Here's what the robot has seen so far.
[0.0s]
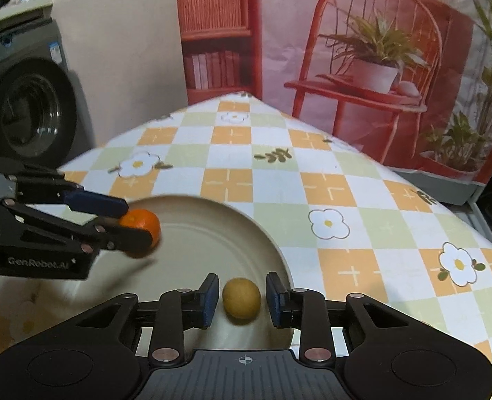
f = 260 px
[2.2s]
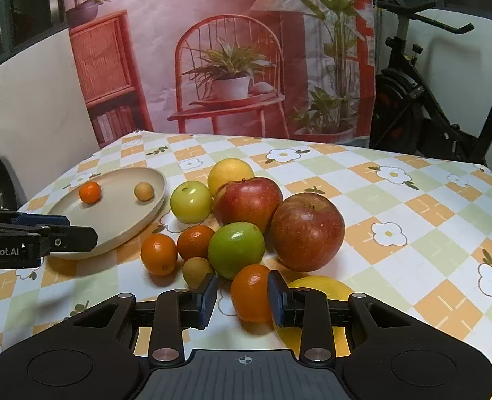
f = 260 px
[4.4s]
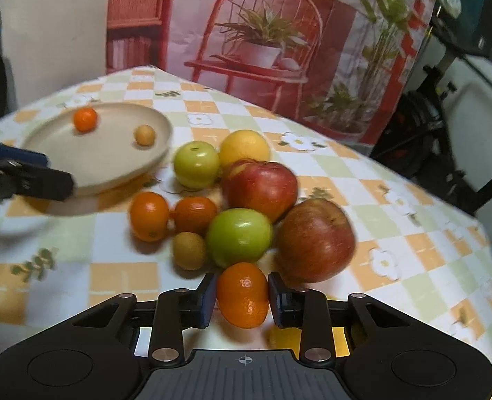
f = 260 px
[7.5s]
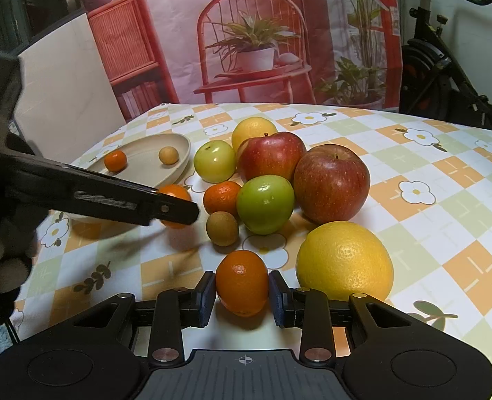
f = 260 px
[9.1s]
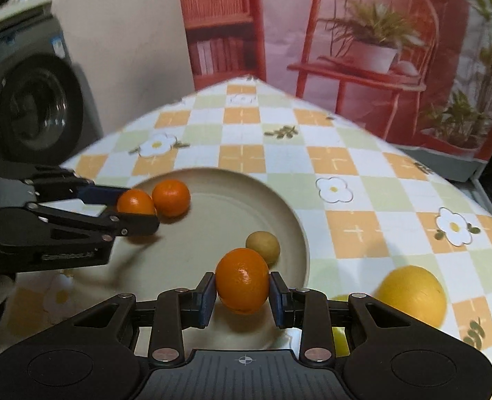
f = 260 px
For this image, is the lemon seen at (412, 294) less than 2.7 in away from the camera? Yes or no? no
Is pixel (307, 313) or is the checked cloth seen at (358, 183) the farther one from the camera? The farther one is the checked cloth seen at (358, 183).
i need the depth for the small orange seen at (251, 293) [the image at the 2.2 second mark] Approximately 6.7 in.
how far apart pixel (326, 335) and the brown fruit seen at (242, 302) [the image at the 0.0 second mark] It's about 3.9 in.
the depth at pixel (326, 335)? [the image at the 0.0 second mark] It's roughly 2.5 in from the lens.
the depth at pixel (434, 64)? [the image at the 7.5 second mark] 31.7 in, roughly.
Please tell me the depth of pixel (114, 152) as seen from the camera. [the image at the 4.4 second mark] It's 10.7 in away.
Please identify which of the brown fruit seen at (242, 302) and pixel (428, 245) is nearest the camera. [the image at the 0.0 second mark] The brown fruit seen at (242, 302) sits closer.
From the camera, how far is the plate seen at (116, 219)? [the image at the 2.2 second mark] 12.1 in from the camera.
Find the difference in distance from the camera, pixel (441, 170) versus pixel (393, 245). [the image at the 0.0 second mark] Pixel (441, 170) sits 21.6 in further back.
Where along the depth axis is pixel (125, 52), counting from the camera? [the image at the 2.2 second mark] Depth: 27.2 in.
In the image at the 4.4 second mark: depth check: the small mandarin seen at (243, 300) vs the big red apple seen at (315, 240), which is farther I'd go with the big red apple.
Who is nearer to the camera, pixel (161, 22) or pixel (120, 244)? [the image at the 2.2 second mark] Going with pixel (120, 244).
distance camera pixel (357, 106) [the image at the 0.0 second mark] Around 26.4 in.
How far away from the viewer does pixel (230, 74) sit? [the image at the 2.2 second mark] Approximately 34.0 in.
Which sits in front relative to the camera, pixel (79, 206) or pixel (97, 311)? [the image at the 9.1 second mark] Pixel (97, 311) sits closer.
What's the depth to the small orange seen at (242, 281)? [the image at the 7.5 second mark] Close to 5.0 in.
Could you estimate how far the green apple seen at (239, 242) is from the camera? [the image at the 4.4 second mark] Roughly 6.9 in.
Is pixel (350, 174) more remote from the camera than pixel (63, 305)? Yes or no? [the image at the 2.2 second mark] yes
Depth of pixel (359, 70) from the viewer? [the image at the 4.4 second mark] Approximately 35.8 in.
